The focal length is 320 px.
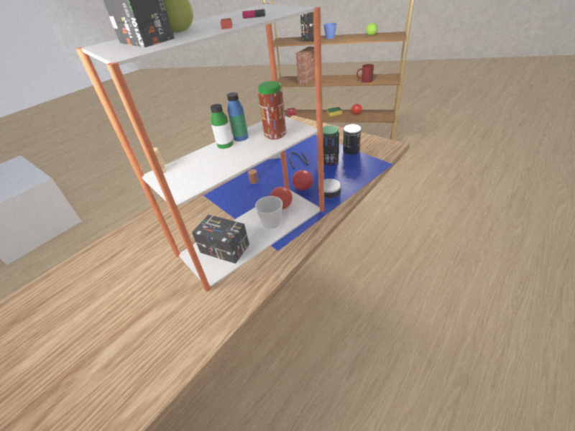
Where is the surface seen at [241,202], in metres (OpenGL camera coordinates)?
(-0.175, 0.050, -1.204)

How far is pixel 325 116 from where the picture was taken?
247.7 centimetres

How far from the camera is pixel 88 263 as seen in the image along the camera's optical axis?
1035 millimetres

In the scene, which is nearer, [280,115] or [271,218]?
[280,115]

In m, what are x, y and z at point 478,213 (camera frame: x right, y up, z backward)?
(1.147, 0.011, -1.918)

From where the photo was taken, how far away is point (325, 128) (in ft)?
4.186

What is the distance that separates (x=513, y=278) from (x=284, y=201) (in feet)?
4.138

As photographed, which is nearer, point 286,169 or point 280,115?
point 280,115

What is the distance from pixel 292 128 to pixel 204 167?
294 mm

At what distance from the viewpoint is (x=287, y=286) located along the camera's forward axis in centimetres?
164.2

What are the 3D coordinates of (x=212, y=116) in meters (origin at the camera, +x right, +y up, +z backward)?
(-0.198, 0.262, -0.839)

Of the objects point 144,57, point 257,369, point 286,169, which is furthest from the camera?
point 257,369

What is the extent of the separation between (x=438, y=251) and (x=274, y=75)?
1310 millimetres

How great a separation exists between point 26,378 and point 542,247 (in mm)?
2186

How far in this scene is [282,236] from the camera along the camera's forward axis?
1039 millimetres

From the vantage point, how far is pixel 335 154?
1.299 metres

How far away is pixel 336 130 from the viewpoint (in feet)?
4.114

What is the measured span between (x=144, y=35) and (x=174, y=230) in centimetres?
68.1

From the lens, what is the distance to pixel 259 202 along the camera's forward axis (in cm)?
106.4

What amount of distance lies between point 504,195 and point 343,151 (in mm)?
1295

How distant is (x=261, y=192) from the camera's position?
1.237 m

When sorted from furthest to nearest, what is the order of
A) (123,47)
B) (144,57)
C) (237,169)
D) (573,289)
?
1. (573,289)
2. (237,169)
3. (123,47)
4. (144,57)
